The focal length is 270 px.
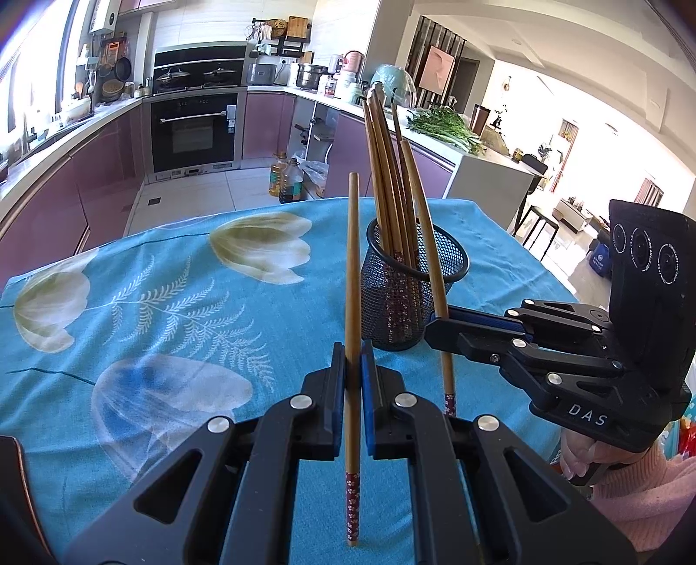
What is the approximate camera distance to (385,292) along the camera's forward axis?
0.731 ft

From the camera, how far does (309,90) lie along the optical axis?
5.503ft

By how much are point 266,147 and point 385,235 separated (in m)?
2.400

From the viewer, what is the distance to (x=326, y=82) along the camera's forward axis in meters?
1.512

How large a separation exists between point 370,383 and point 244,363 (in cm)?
15.3

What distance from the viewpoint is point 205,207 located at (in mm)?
1624

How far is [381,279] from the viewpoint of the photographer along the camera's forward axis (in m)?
0.216

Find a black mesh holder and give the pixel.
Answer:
[392, 313]

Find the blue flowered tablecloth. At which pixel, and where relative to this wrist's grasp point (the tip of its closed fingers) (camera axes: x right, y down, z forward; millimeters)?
[173, 304], offset (-175, -12, 92)

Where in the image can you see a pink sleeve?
(644, 487)

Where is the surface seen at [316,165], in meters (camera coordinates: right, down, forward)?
(-0.223, -0.762, 1.643)

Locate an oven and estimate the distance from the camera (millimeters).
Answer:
(194,130), 1683 millimeters

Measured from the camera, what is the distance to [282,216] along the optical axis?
1.128ft

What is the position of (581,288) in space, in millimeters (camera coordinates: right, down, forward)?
(2780, 94, 2335)

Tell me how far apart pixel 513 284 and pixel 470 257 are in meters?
0.086

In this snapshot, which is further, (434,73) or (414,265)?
(434,73)

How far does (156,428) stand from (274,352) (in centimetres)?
12.3

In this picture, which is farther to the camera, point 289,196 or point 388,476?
point 289,196

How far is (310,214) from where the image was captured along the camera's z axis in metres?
0.367

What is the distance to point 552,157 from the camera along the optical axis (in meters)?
4.187

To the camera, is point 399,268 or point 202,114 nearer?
point 399,268
